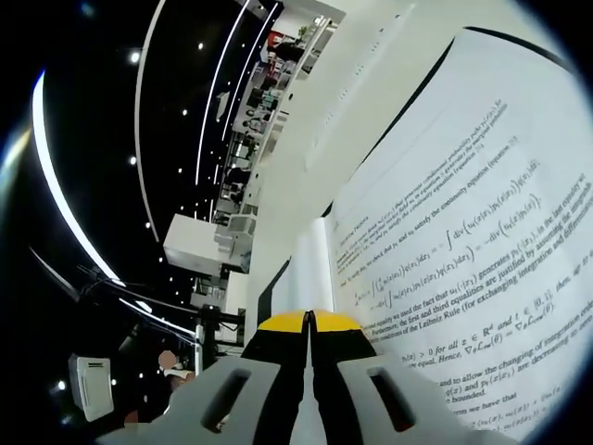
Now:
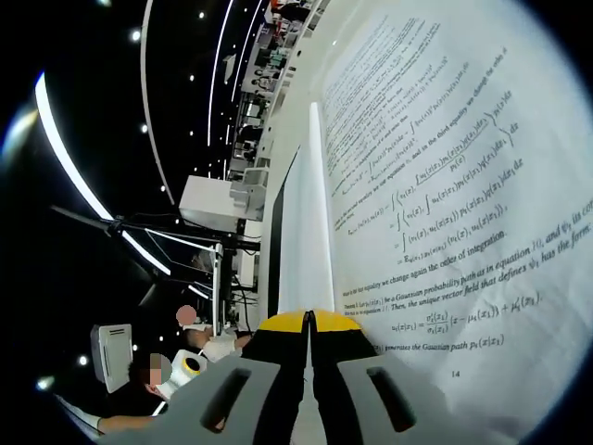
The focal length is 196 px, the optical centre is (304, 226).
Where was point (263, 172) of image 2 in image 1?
[249, 220]
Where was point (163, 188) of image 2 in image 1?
[148, 225]
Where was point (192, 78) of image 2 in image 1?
[185, 112]
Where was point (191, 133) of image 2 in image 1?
[180, 170]
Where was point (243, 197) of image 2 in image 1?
[227, 243]
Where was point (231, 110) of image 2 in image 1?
[220, 149]
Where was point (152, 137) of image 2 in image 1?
[140, 171]
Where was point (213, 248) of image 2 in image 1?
[193, 331]
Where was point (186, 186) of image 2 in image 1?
[171, 225]
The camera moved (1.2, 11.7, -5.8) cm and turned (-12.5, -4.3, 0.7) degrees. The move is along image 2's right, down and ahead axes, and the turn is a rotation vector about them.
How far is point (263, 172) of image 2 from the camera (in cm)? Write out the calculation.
In image 1: (249, 220)
Lens distortion: small
Without the rotation = (249, 220) rotated by (12.5, 4.3, -0.7) degrees = (263, 177)
Shift in y = 177 − 172 = 5 px, too small to triangulate
Depth ≈ 308.0 cm
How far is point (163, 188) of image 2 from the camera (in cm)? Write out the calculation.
In image 1: (148, 225)
Lens distortion: too large to triangulate
Depth ≈ 321.6 cm
